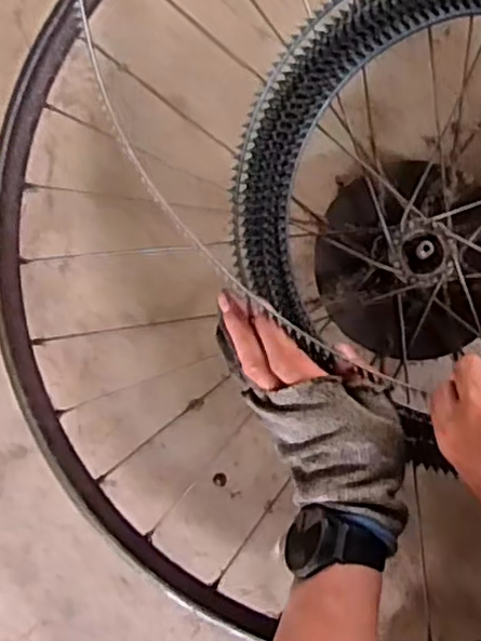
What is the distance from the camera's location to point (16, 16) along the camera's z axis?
0.64 metres

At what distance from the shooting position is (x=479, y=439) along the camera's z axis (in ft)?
1.30

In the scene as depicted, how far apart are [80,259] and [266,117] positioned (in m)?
0.22

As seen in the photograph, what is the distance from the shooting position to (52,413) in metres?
0.57

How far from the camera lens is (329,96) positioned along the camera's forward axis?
0.49 metres

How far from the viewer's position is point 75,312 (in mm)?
628

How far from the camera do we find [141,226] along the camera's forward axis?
2.042 ft

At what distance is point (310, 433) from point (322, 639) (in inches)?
5.01

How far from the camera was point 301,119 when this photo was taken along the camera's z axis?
19.86 inches

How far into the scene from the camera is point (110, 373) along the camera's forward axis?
625mm

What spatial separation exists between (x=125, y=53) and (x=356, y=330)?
310mm

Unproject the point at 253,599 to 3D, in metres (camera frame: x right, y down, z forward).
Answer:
(0.014, 0.240, 0.594)

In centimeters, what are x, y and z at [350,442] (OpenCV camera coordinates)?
(7.4, 8.1, 45.0)

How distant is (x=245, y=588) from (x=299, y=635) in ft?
0.60

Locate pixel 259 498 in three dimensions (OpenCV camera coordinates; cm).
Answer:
(2.0, 15.3, 59.3)

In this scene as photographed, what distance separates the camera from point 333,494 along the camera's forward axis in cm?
45.3
